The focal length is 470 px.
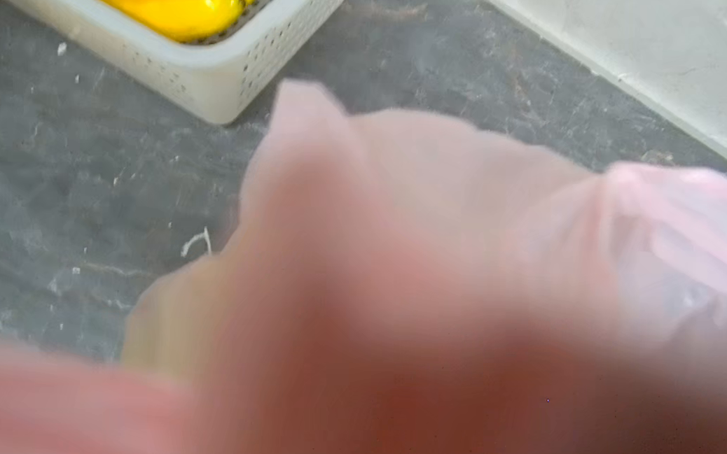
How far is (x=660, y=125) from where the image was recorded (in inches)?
17.69

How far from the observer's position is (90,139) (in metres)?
0.373

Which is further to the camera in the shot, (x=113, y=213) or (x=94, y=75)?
(x=94, y=75)

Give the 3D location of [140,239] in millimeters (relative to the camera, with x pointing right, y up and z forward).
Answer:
(-155, -10, 340)

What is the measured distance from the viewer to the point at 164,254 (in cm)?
33.7

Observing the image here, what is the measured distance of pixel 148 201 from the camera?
35.5 cm

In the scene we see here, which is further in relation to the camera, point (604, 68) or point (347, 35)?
point (604, 68)

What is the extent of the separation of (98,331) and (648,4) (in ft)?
1.722

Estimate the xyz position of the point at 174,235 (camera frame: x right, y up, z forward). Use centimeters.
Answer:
(-13.3, -0.7, 34.4)

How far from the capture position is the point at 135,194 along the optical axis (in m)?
0.356

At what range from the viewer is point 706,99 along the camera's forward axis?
0.458m

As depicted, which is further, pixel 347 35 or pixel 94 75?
pixel 347 35

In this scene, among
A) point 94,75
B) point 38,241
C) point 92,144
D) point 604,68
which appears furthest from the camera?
point 604,68

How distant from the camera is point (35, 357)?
296 mm

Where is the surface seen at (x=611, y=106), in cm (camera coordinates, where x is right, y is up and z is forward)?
(24.1, 10.8, 45.3)

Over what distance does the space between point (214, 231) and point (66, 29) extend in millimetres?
195

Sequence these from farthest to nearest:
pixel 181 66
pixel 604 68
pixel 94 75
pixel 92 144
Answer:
pixel 604 68 > pixel 94 75 > pixel 92 144 > pixel 181 66

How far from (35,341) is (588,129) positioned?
0.463 metres

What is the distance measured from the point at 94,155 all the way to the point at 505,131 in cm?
33.2

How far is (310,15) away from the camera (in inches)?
15.64

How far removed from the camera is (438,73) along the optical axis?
1.466 feet

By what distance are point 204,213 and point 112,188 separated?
0.067 meters

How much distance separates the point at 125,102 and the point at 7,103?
0.080 meters
